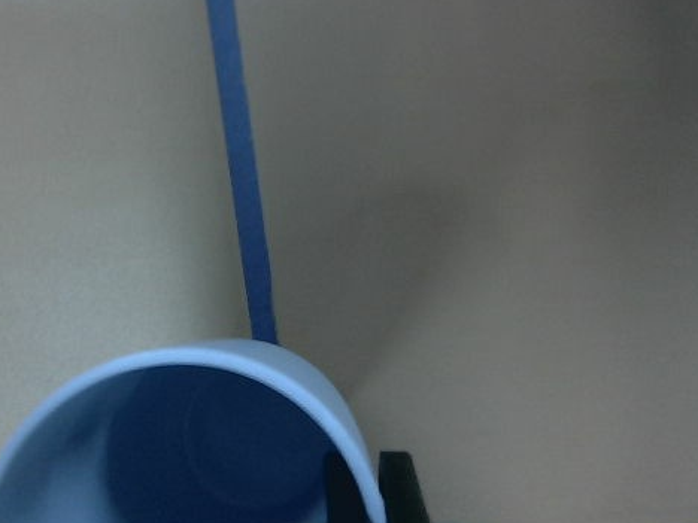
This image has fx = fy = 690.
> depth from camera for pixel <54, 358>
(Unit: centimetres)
From the lens, pixel <54, 358> is about 25.6cm away.
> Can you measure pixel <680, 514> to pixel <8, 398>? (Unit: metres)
Pixel <680, 514> and pixel <8, 398> are 0.253m apart.
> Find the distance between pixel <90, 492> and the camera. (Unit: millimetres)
The distance from the camera to pixel <90, 492> is 173mm.
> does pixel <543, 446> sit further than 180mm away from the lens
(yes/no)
Yes
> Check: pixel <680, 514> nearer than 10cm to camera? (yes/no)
No
